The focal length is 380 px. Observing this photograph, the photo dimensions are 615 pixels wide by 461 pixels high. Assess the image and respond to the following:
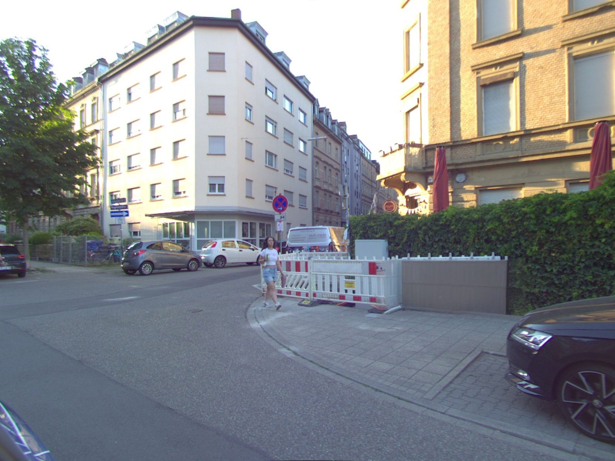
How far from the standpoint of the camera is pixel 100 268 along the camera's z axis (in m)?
21.4

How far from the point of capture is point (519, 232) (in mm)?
7196

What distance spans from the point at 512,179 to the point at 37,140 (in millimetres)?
20319

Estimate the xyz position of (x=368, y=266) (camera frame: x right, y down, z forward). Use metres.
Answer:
(1.26, 0.71, 7.87)

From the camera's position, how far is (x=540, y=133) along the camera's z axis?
515 inches

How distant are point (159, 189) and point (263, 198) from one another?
808 cm

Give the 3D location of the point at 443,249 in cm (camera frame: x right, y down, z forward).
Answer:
(291, 40, 813)

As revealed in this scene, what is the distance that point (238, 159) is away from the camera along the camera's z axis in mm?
27165

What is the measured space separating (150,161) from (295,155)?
1314 cm

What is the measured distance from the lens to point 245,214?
2661 centimetres

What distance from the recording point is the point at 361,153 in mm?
64765

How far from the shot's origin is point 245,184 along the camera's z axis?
92.5 ft

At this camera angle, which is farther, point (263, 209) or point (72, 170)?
point (263, 209)

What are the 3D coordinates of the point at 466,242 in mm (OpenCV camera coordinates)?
(3274, 237, 7838)

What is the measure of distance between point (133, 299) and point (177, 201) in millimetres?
19244

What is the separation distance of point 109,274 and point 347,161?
43231mm

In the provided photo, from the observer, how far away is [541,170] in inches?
514

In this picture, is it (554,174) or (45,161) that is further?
(45,161)

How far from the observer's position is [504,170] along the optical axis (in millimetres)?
13852

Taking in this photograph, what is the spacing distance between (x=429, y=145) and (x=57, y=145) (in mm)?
17024

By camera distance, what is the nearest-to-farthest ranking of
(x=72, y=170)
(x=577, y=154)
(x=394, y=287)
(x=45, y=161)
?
(x=394, y=287)
(x=577, y=154)
(x=45, y=161)
(x=72, y=170)

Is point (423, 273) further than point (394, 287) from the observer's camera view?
No

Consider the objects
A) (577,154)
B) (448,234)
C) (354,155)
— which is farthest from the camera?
(354,155)
